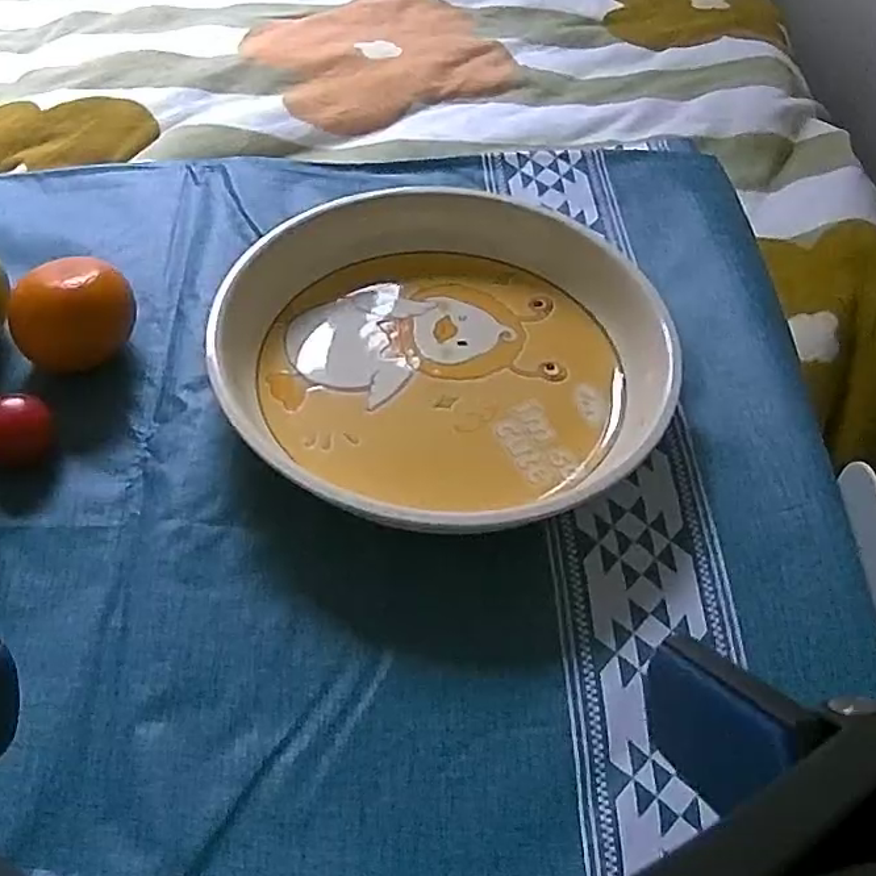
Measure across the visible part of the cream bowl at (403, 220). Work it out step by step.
Real size ≈ 19.8 cm
Edge pixels: (205, 359), (680, 359)
Size in pixels = 680 - 205 = 475 px
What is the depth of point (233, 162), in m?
0.547
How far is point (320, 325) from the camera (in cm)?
44.9
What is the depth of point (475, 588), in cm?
36.3
